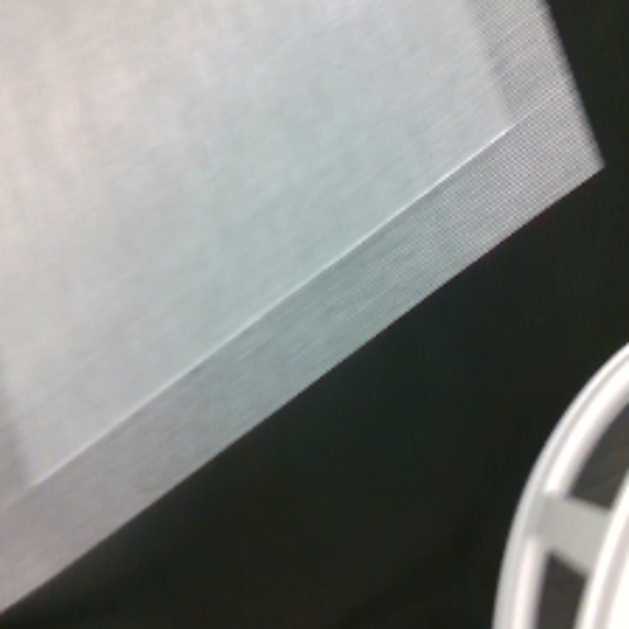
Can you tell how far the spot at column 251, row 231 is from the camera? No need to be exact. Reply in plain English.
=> I'd say 0.47m.
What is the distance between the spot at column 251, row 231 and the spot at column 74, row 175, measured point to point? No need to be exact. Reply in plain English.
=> 0.12m or so.
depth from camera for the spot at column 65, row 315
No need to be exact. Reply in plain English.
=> The camera is 0.47m from the spot at column 65, row 315.
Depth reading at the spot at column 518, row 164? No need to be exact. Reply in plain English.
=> Estimated at 0.46m.
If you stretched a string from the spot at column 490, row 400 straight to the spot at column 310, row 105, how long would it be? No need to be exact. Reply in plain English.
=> They're about 0.18m apart.
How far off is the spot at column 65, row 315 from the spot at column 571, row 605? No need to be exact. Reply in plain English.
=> Estimated: 0.35m.
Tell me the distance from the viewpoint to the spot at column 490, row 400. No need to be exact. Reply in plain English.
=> 0.45m.
